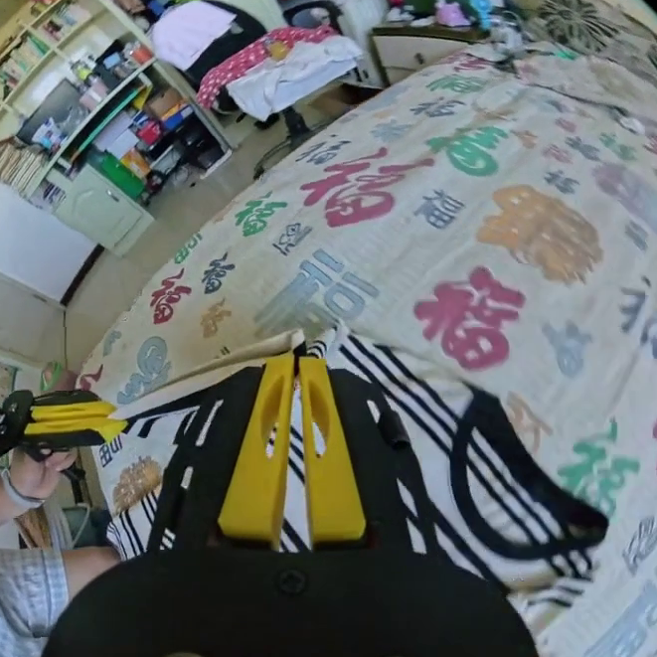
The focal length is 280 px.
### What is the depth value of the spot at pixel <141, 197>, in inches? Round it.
55 in

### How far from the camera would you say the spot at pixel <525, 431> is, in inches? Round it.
7 in

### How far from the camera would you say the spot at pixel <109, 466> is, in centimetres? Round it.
31 cm

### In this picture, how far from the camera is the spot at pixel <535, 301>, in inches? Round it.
9 in

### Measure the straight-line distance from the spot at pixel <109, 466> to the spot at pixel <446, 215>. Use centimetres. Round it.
58 cm

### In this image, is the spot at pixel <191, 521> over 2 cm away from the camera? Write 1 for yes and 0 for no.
1

